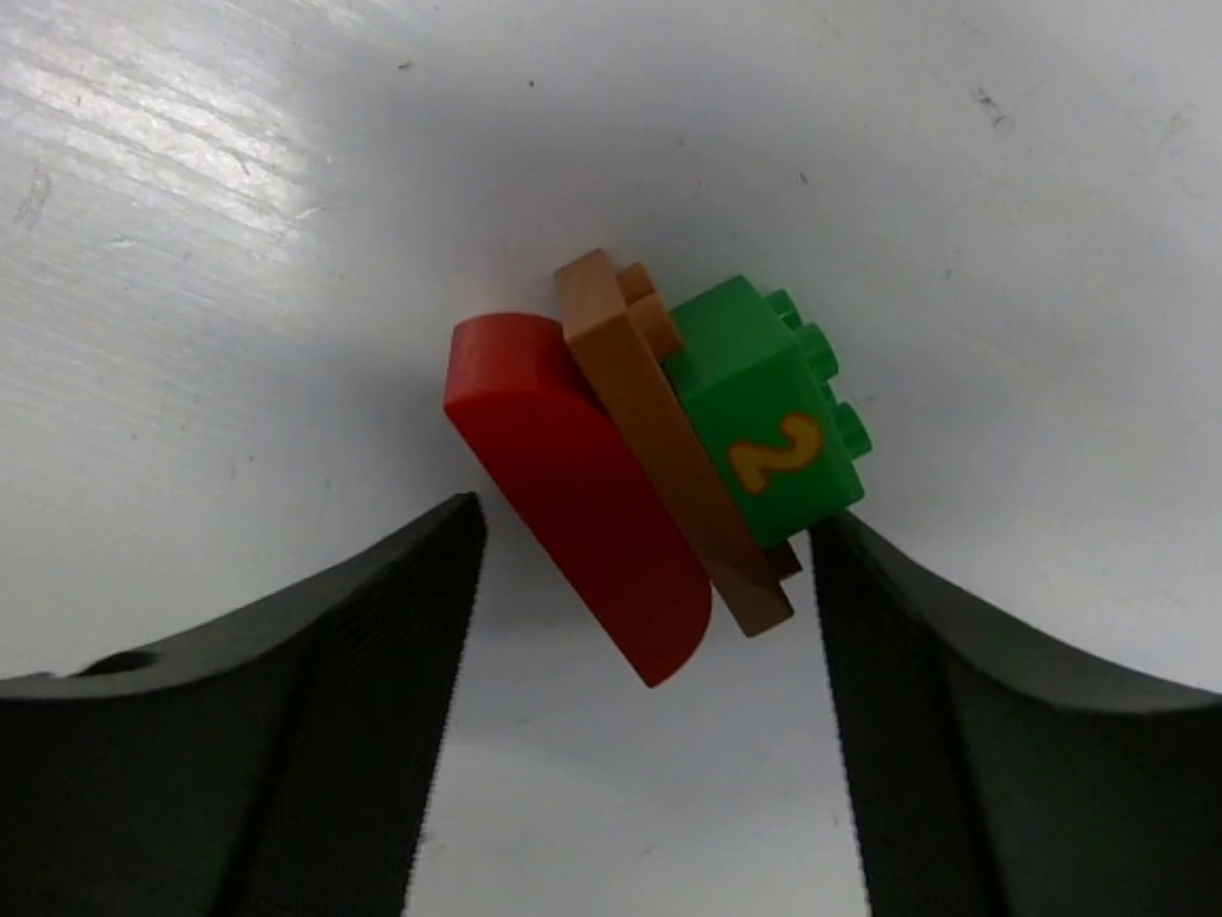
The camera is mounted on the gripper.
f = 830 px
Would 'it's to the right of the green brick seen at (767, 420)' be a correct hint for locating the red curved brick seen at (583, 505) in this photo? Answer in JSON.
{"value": "no"}
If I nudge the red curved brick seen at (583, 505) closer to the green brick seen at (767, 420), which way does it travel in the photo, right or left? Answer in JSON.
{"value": "right"}
